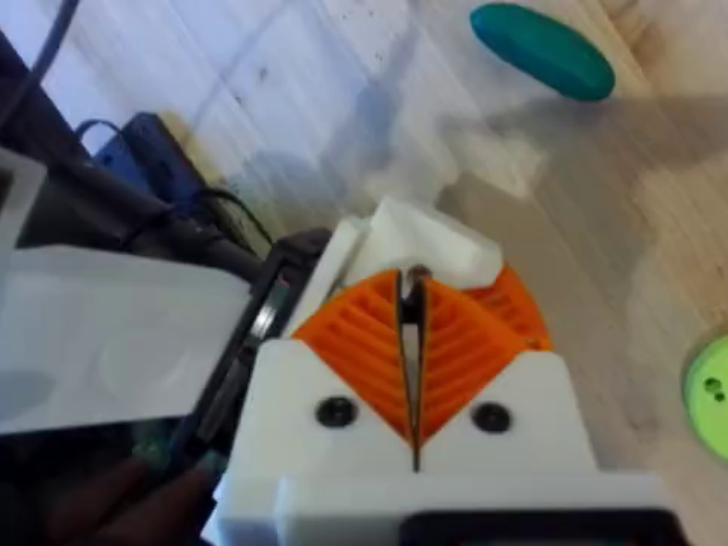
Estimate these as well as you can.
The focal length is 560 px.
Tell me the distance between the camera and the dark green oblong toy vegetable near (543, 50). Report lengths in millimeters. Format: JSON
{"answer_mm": 303}
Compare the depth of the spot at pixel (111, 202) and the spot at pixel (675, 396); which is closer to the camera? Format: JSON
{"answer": "spot at pixel (111, 202)"}
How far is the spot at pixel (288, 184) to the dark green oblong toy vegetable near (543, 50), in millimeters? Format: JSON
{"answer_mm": 195}
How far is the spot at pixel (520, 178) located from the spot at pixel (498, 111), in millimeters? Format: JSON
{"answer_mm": 45}
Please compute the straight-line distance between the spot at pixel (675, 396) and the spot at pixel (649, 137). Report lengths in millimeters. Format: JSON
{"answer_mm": 171}
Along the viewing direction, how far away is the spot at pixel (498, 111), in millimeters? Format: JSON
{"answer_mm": 348}
